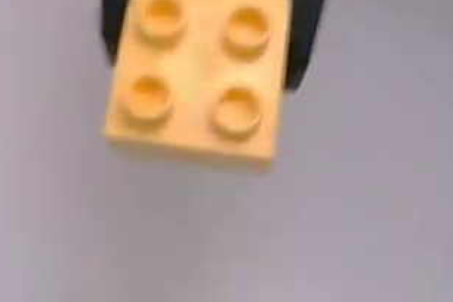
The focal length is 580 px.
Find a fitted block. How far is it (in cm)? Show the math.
Pixel: (197, 89)
Endpoints: (120, 45), (285, 68)
Apparent span = sqrt((285 - 120)^2 + (68 - 45)^2) = 167 px
Actual span ≈ 3.1 cm
Depth = focal length * actual span / apparent span = 580 * 3.1 / 167 = 10.8 cm
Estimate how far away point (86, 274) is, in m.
0.273
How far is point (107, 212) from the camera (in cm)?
29.3
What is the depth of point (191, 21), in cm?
11.2
